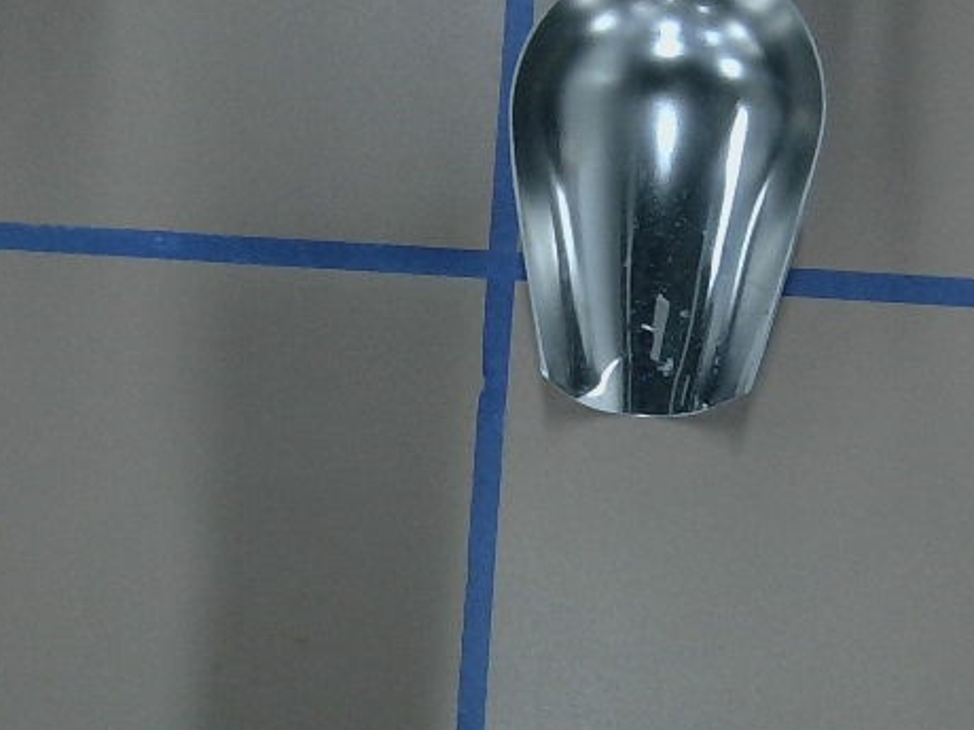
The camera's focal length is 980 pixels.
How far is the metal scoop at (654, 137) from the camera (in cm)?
30.8
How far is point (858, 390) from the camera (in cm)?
34.0
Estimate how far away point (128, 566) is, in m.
0.353
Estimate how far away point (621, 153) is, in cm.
30.8
